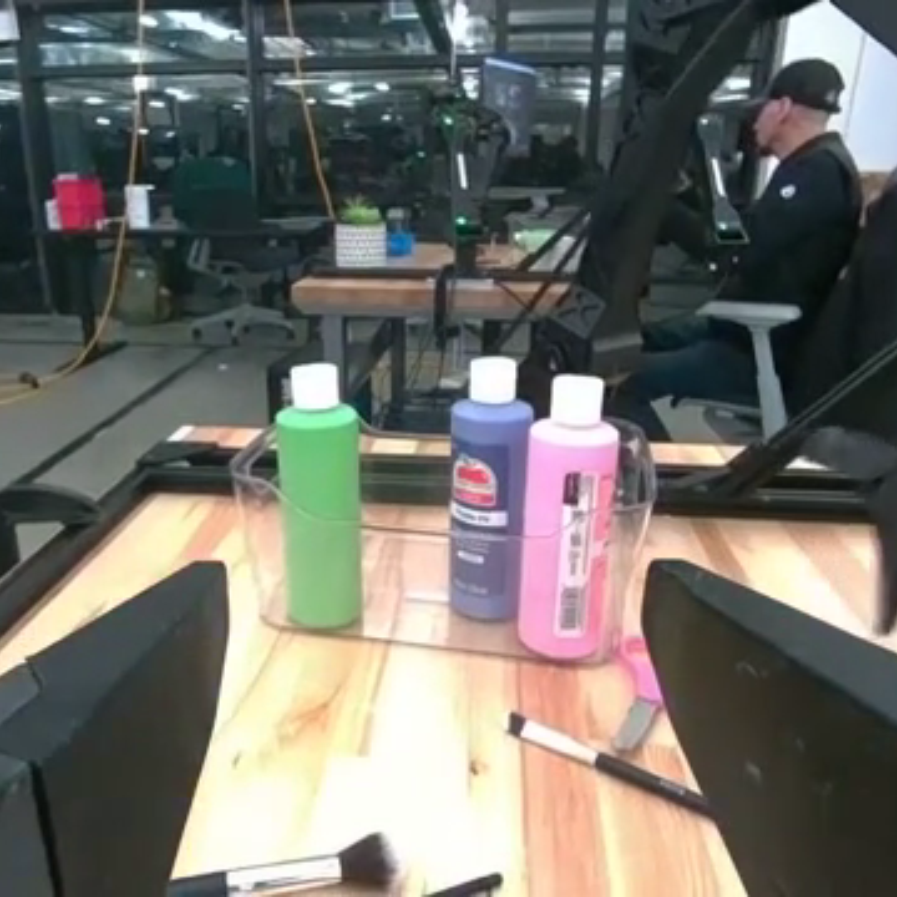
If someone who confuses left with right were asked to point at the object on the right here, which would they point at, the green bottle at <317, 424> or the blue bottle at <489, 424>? the green bottle
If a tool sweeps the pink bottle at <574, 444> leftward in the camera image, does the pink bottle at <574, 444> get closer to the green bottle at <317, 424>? yes
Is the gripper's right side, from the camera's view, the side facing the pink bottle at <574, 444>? yes
